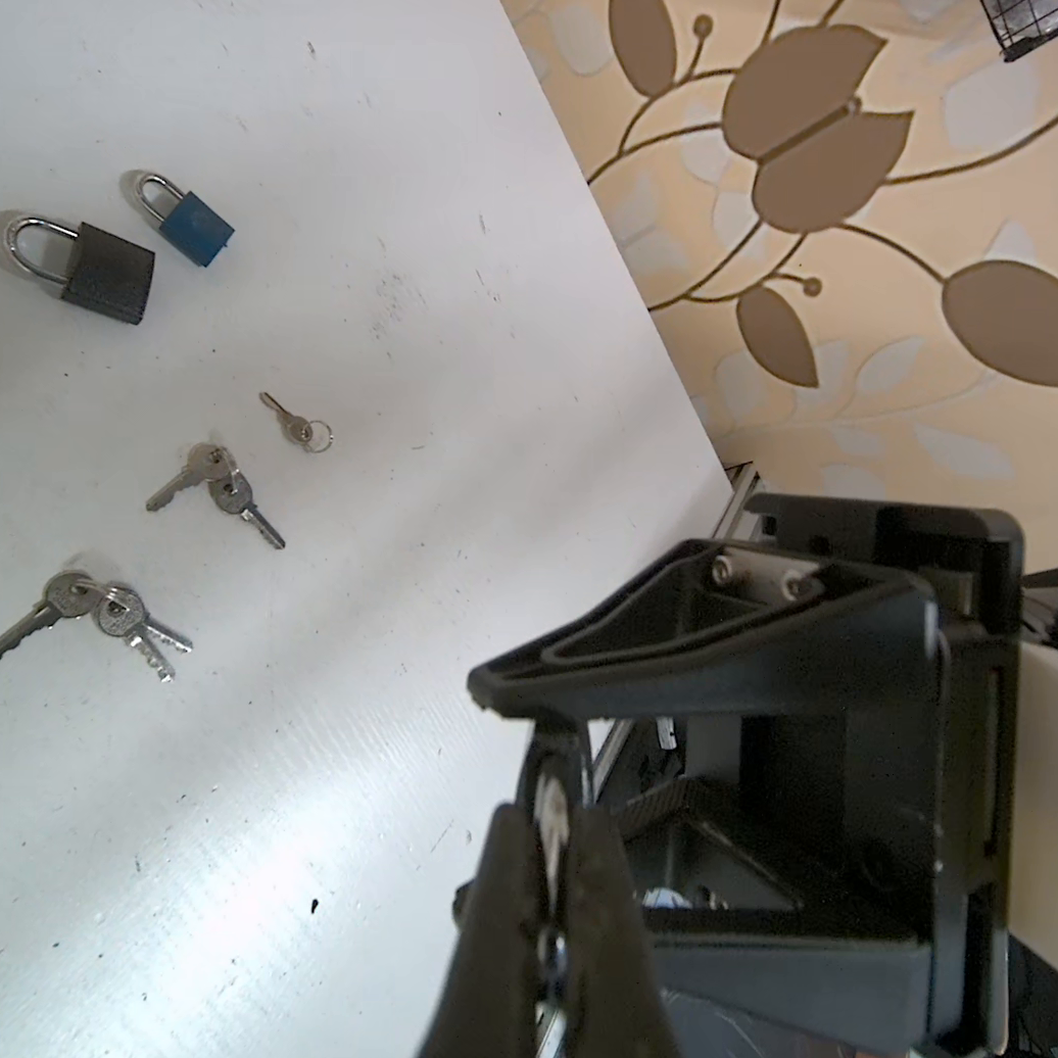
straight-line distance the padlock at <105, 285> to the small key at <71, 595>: 118 millimetres
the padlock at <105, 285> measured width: 32 millimetres
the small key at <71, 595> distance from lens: 252 millimetres
